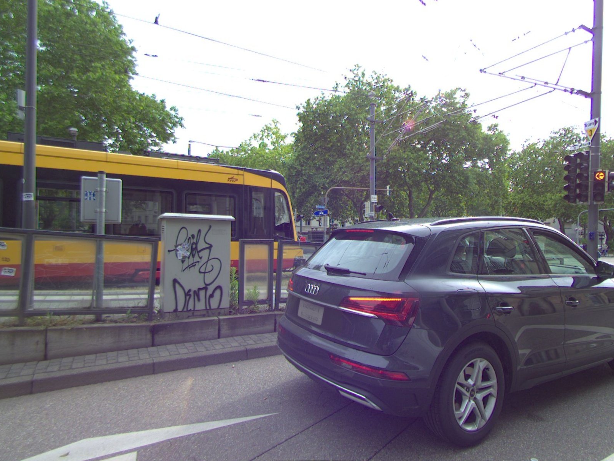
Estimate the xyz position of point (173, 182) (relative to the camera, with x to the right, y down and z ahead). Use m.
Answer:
(-3.57, -1.23, 10.25)

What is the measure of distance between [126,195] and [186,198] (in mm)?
1814

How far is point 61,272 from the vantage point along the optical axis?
897 cm

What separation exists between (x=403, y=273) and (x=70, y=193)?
365 cm

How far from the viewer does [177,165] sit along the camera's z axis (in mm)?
10277

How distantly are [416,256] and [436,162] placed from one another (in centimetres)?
3723

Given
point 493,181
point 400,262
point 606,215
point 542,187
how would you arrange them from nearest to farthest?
point 400,262 < point 493,181 < point 606,215 < point 542,187

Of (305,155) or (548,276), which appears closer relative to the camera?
(548,276)

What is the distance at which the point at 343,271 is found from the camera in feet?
9.42

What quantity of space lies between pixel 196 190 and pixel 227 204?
7.14 ft

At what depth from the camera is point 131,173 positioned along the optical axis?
9.70m

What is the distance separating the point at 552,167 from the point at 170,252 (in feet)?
272

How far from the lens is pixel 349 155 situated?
43.3m

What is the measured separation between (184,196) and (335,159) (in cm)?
3497

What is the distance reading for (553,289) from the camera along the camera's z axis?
3.12 meters

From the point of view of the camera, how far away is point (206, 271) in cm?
479

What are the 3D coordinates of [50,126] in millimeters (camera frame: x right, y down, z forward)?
(-16487, -6398, 24887)

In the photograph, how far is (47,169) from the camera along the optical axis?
29.2 ft

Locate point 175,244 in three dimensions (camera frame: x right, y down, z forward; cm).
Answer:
(-160, 16, 464)

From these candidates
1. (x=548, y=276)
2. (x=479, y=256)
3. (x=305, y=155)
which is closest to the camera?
(x=479, y=256)

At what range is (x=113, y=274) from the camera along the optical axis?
957 centimetres

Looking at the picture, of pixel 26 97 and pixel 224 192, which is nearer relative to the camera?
pixel 26 97

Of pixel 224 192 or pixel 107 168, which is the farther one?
pixel 224 192
